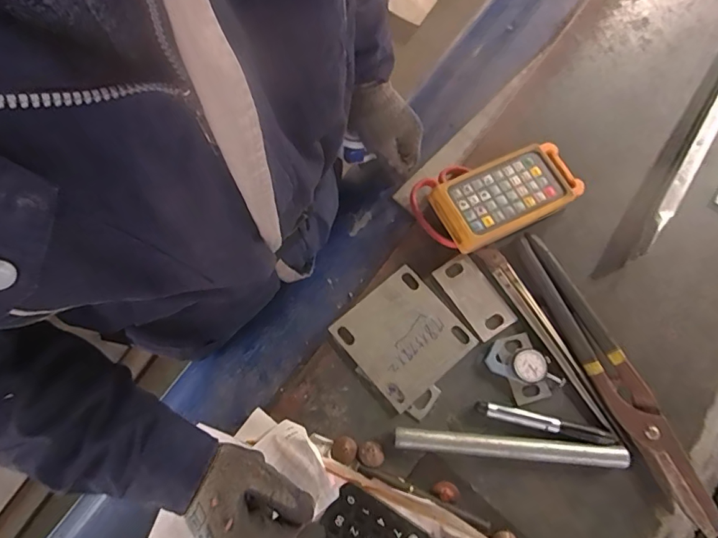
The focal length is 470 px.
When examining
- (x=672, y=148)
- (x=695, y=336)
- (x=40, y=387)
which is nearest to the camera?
(x=40, y=387)

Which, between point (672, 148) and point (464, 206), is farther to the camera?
point (672, 148)

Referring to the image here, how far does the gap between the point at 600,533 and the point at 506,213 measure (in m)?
0.352

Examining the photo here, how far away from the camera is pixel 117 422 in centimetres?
35.9

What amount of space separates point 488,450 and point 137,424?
0.351m

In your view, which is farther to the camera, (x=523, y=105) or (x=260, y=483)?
(x=523, y=105)

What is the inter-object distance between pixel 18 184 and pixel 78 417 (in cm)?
24.7

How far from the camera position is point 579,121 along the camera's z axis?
0.667 metres

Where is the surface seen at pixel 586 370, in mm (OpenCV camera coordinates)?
(252, 114, 544)

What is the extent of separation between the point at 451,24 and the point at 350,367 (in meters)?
1.854

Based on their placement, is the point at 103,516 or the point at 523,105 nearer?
the point at 103,516

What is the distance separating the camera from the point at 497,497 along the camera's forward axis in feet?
1.661

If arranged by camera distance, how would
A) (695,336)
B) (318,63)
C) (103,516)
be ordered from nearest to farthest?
(318,63), (103,516), (695,336)

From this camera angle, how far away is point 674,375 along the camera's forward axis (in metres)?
0.550

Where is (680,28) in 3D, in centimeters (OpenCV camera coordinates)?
(46.4, -35.0, 71.9)

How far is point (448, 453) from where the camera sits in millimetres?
515

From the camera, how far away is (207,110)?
0.633 ft

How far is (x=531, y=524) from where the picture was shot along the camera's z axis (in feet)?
1.649

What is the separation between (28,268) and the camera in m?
0.194

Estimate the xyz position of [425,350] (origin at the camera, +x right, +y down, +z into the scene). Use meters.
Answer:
(0.075, 0.093, 0.543)

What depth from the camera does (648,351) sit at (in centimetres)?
55.2

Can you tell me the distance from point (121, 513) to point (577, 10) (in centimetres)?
90.6

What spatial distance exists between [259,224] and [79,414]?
0.221m
